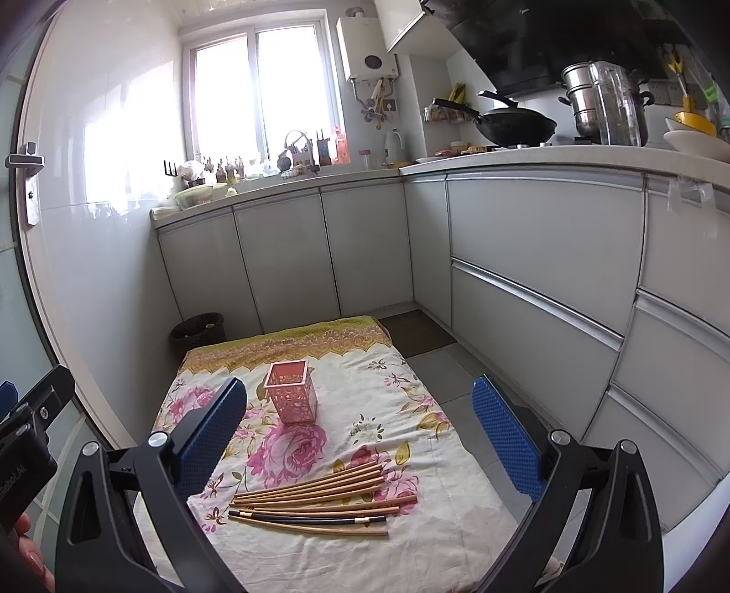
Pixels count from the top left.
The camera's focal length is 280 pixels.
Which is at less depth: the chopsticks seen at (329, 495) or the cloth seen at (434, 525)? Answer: the cloth
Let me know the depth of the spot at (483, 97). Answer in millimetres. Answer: 1152 millimeters
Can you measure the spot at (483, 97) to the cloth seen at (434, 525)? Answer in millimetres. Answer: 1780 millimeters
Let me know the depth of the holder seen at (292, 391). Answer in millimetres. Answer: 472 millimeters
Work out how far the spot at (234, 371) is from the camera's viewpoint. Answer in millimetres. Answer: 678 millimeters
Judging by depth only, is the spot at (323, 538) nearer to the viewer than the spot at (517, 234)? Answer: yep
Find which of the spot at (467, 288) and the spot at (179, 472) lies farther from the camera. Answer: the spot at (467, 288)
